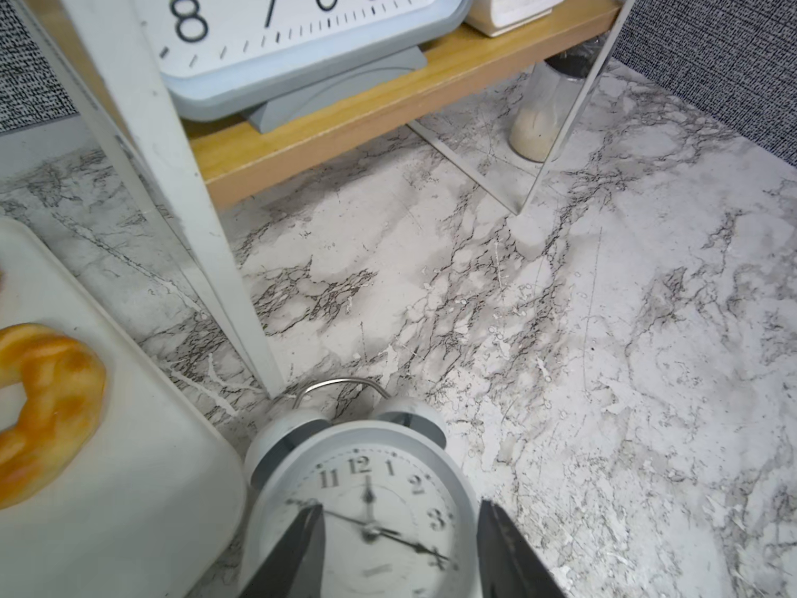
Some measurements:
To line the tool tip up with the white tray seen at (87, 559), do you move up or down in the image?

Down, in the image.

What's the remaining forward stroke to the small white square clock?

76 mm in the pointing direction.

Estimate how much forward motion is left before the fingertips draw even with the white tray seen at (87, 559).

Close to 47 mm.

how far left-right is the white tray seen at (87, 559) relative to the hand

I'd say 158 mm left.

